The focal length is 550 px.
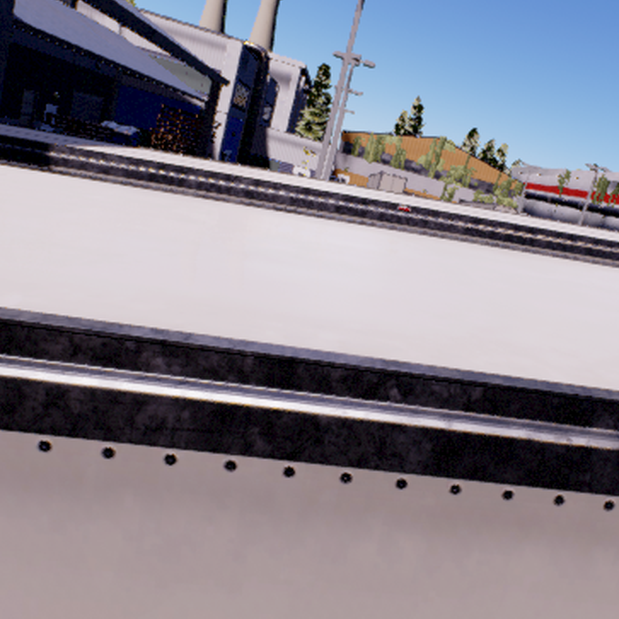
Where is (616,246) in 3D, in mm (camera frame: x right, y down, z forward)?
(3617, -744, 5917)

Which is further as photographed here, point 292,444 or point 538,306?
point 538,306

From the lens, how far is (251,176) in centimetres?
654

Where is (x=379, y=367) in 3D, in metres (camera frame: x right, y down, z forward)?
(0.15, 0.11, 1.11)

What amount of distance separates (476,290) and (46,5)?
27.7 metres

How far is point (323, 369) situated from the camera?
45.8 inches

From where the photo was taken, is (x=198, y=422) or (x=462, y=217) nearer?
(x=198, y=422)

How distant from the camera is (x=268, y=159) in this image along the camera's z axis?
157 ft

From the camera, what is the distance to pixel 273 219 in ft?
10.6

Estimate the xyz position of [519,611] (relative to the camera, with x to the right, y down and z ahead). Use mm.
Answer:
(495, 701, 1265)

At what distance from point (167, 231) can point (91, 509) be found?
53.0 inches

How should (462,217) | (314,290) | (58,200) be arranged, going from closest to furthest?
(314,290) < (58,200) < (462,217)

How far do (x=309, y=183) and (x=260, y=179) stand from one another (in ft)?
4.68

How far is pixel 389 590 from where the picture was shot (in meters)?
1.26

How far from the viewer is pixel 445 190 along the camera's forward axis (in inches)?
2646

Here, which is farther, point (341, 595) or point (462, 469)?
point (341, 595)

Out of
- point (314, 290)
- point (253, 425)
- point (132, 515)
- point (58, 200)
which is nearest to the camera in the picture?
point (253, 425)

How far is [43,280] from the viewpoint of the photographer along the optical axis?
1.45 meters

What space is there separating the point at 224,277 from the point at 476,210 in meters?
6.65

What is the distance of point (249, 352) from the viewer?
1.11 meters

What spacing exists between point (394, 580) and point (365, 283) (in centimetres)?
97

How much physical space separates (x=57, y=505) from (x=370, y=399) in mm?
668

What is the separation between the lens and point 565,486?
1.16 m
